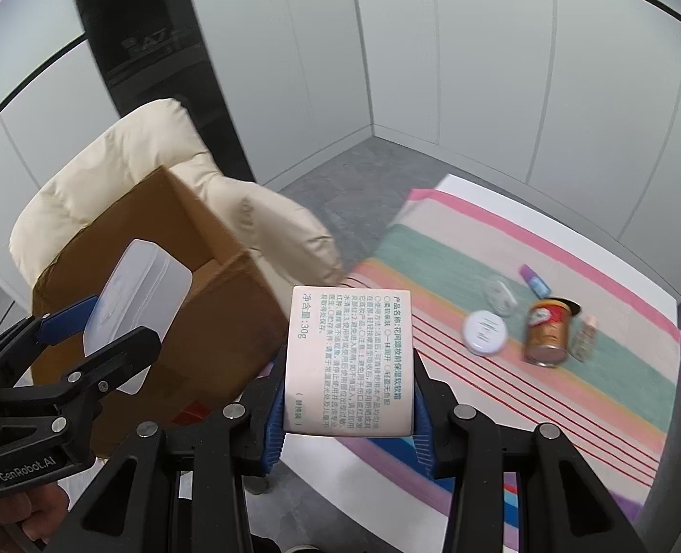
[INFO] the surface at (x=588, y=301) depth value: 0.319 meters.
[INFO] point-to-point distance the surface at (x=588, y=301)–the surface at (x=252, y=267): 0.447 meters.
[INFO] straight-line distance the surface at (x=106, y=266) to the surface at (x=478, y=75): 1.277 meters.
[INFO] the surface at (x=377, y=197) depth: 1.218 meters.
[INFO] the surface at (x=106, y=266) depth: 0.363 meters.
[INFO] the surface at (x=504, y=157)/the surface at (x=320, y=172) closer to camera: The surface at (x=504, y=157).
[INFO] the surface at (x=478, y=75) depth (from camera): 0.855 meters.
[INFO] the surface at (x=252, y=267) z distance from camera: 0.253 meters.
